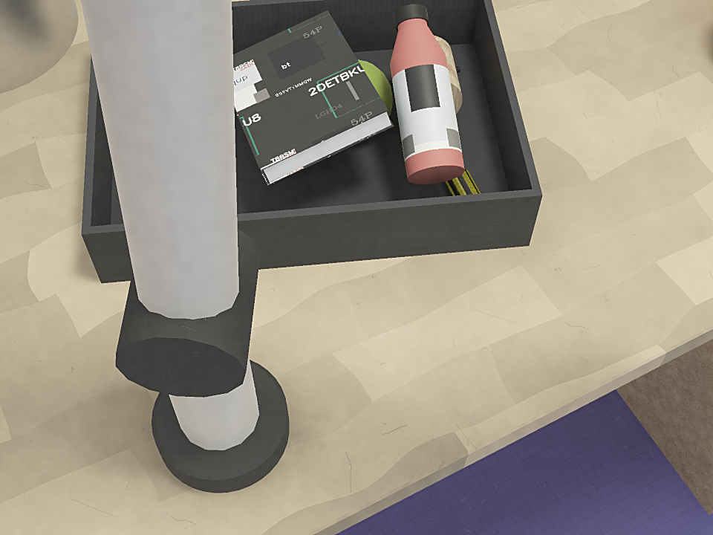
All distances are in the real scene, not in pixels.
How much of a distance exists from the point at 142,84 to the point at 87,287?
0.481m

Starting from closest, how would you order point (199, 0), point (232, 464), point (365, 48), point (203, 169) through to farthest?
point (199, 0), point (203, 169), point (232, 464), point (365, 48)

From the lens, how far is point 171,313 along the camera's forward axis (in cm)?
56.8

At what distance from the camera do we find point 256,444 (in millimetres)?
740

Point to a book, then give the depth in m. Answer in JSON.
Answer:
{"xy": [304, 98], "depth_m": 0.852}

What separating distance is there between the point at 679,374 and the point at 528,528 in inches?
14.51

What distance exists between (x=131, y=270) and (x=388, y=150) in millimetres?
268

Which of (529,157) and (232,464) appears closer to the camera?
(232,464)

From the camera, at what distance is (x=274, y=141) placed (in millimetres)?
827

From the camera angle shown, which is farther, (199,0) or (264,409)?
(264,409)

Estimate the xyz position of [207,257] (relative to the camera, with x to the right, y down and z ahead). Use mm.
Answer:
(-80, -5, 526)

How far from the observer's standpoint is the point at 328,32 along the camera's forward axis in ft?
2.962

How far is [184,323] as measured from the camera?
0.570 meters

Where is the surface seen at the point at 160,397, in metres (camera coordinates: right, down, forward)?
(-0.152, 0.101, 0.761)

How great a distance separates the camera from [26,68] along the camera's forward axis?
97.2 cm

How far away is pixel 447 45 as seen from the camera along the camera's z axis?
93.3 cm

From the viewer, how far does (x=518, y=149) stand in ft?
2.814
